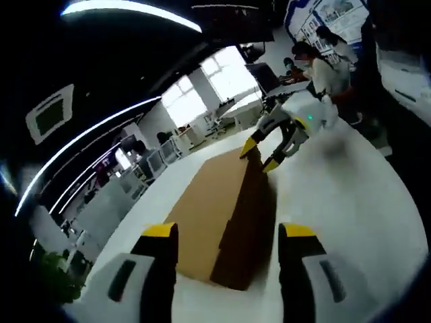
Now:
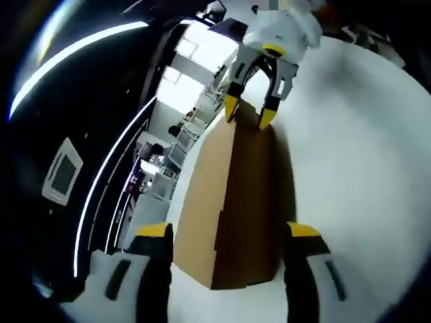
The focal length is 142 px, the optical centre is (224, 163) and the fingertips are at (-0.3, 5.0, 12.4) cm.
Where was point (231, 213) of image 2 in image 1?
[235, 224]
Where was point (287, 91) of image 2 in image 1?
[293, 152]
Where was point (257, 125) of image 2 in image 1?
[261, 169]
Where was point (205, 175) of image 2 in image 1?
[207, 190]
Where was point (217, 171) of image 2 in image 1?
[227, 191]
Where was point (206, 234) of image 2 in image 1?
[210, 237]
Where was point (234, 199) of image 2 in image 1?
[239, 215]
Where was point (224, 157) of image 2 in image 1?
[235, 182]
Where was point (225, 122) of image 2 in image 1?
[238, 157]
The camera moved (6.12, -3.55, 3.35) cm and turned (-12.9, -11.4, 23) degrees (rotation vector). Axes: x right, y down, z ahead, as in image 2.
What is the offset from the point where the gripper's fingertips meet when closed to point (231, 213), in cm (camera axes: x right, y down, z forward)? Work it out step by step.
Same point in image 1: (235, 224)
Lens distortion: small
Without the rotation = (235, 224) rotated by (12.9, 11.4, -23) degrees = (279, 177)
Parallax in x = 279 - 231 = 48 px
Pixels from centre = 279 - 224 = 55 px
Depth = (focal length × move right - pixels from centre × move ahead) / parallax = (142 × 6.12 - 55 × 3.35) / 48 = (869.04 - 184.25) / 48 = 684.79 / 48 = 14.3 cm
Right of the camera ≈ 0.7 cm
Down from the camera ≈ 5.2 cm
Offset = (right, down, depth) - fingertips = (0.7, 5.2, 14.3) - (-0.3, 5.0, 12.4) = (1.0, 0.2, 1.9) cm
Is that point where the fingertips would close? no
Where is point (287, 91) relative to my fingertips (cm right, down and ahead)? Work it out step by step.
Same point in image 1: (293, 152)
Lens distortion: too large to triangulate
Depth by eye ≈ 19.7 cm
Right of the camera ≈ 10.3 cm
Down from the camera ≈ -11.9 cm
Offset = (right, down, depth) - fingertips = (10.3, -11.9, 19.7) - (-0.3, 5.0, 12.4) = (10.6, -16.9, 7.3) cm
Is that point where the fingertips would close? no
